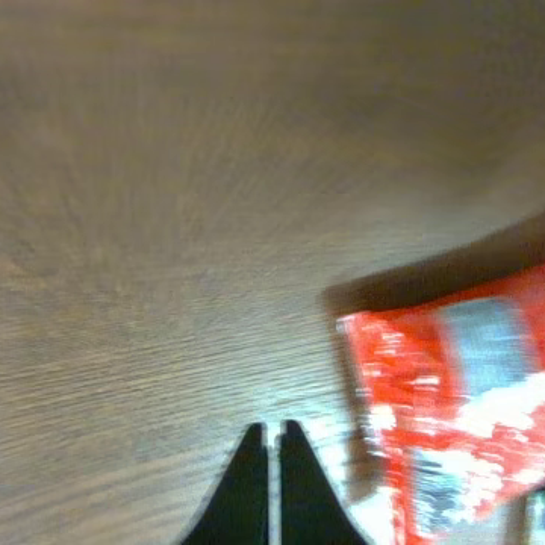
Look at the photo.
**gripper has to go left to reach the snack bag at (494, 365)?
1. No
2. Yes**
1. No

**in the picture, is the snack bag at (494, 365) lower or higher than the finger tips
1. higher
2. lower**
1. higher

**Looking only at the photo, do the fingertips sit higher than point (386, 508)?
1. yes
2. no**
1. yes

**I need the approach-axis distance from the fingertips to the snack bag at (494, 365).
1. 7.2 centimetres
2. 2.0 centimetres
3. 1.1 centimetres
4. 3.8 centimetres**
1. 7.2 centimetres

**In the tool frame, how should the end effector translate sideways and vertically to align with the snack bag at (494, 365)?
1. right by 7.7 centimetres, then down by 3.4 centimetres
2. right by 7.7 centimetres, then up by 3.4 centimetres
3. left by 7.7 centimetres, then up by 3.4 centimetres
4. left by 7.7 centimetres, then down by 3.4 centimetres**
1. right by 7.7 centimetres, then down by 3.4 centimetres

